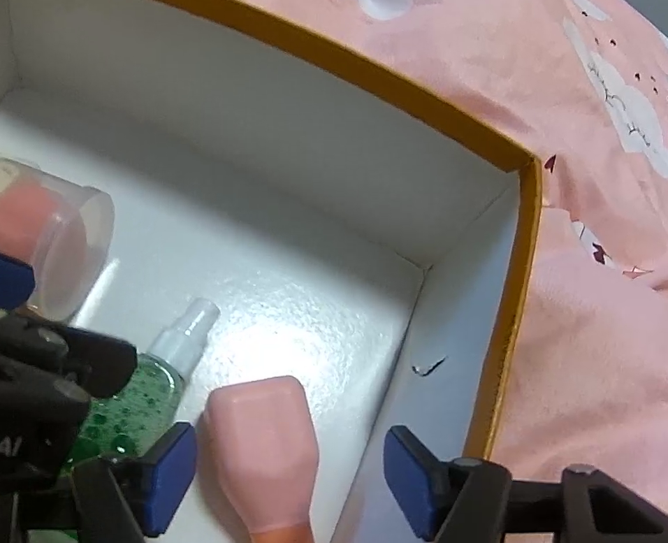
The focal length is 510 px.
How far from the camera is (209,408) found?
0.658ft

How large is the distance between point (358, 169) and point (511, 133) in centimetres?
18.3

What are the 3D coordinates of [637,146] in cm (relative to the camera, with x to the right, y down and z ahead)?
(33.9, -14.4, 50.4)

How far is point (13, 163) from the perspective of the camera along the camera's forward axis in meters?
0.225

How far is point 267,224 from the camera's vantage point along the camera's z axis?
0.935 feet

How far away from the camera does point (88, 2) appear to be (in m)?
0.216

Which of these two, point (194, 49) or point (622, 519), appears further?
point (194, 49)

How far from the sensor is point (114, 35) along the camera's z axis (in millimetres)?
231

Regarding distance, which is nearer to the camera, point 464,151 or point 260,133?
point 464,151

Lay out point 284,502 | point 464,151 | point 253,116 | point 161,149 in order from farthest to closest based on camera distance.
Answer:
point 161,149 > point 253,116 > point 464,151 > point 284,502

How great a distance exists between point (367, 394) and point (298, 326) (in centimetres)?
4.9

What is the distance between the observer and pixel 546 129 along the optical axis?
1.316 ft

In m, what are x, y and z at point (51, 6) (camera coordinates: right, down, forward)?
(-0.145, -0.144, 0.223)

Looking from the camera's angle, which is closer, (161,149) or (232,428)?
(232,428)

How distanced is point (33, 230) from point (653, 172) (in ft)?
1.857

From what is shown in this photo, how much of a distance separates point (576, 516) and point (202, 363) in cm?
19.7

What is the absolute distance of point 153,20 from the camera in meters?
0.219

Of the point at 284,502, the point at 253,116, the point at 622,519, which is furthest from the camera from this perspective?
the point at 253,116

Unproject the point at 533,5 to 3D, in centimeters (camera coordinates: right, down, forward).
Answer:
(20.4, -26.9, 45.4)

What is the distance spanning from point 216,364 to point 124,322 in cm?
4.9

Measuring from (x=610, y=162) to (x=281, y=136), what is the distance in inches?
13.24

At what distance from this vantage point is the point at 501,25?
42.9cm

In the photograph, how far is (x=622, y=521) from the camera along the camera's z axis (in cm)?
7.2
